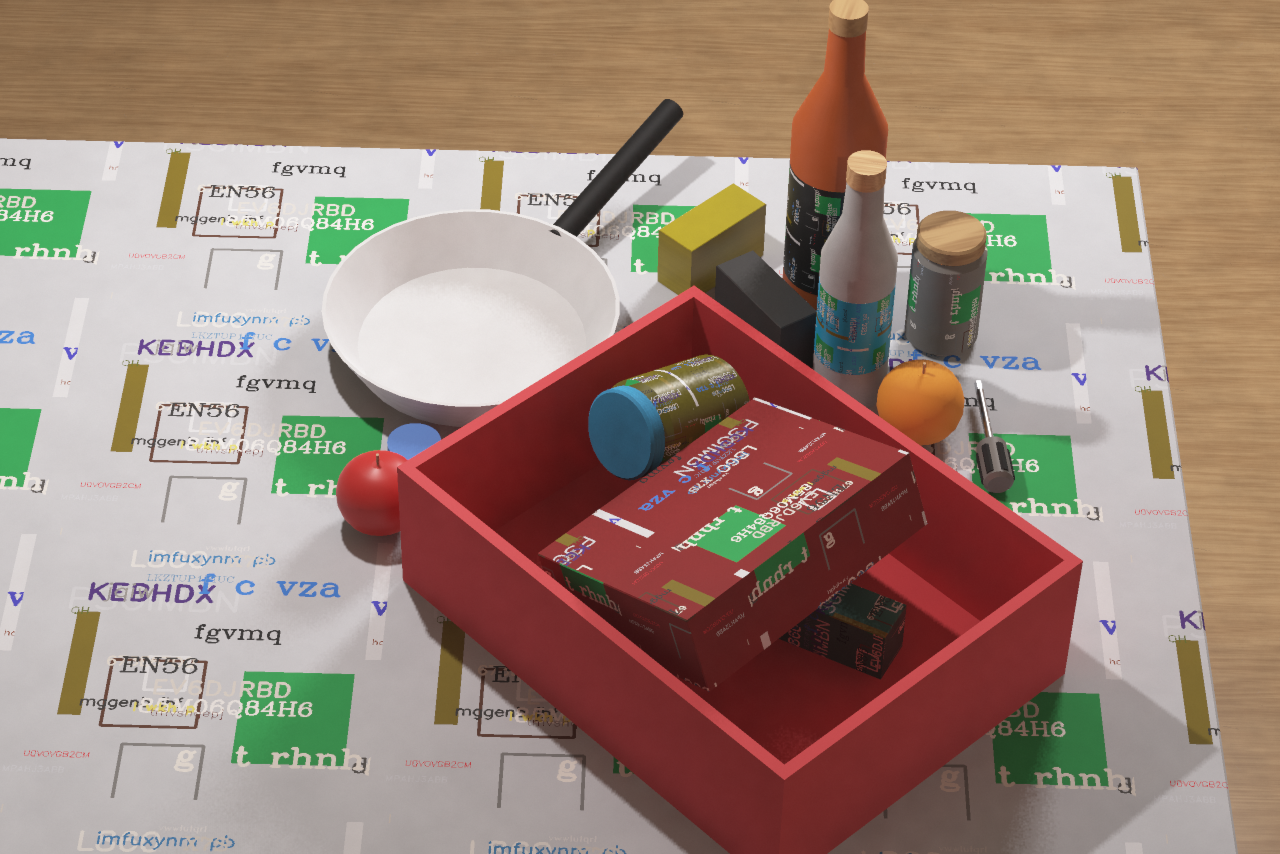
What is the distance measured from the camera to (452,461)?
2.340m

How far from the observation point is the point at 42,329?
8.500 feet

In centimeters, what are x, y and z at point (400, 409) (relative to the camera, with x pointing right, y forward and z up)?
(-19.0, 251.9, 1.4)

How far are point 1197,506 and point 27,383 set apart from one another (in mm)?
1542

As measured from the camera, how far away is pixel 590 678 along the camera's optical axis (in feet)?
7.351

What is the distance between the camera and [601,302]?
101.64 inches

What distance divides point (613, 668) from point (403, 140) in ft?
6.356

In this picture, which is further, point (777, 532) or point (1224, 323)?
point (1224, 323)

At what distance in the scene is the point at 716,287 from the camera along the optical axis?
2.576 metres

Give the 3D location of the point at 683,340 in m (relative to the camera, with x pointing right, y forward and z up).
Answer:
(0.034, 2.474, 0.068)

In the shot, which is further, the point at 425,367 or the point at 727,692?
the point at 425,367

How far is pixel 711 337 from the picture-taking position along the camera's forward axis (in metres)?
2.460

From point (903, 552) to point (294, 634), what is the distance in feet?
1.518

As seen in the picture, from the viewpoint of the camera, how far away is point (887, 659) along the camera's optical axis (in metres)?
2.321

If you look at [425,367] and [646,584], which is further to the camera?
[425,367]

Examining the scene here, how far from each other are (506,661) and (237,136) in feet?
6.078

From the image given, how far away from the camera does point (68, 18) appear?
422.5 centimetres
